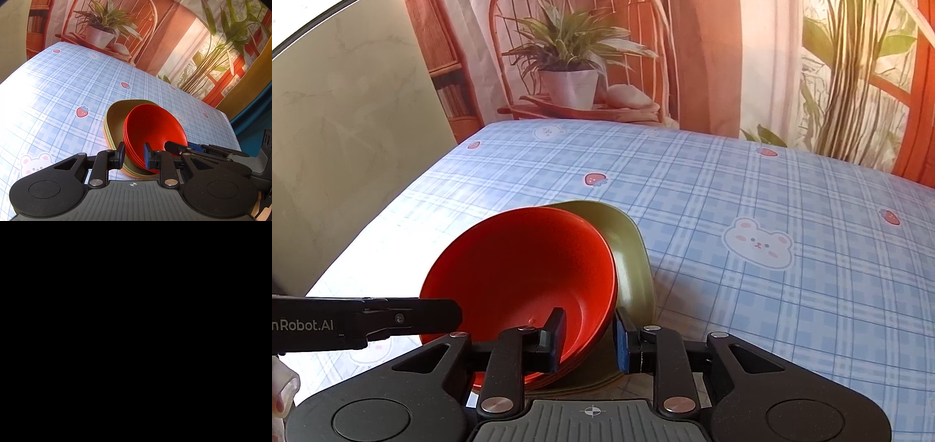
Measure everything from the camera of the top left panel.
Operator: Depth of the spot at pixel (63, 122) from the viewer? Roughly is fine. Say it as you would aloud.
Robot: nineteen centimetres
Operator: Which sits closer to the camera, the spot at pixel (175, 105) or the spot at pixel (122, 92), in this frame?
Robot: the spot at pixel (122, 92)
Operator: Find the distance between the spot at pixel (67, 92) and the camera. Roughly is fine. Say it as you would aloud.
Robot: twenty-four centimetres
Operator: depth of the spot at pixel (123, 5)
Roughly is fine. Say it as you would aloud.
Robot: thirty-five centimetres
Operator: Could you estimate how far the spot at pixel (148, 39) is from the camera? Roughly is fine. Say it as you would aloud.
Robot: forty-five centimetres
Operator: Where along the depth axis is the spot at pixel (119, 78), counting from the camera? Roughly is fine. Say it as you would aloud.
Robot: thirty-five centimetres
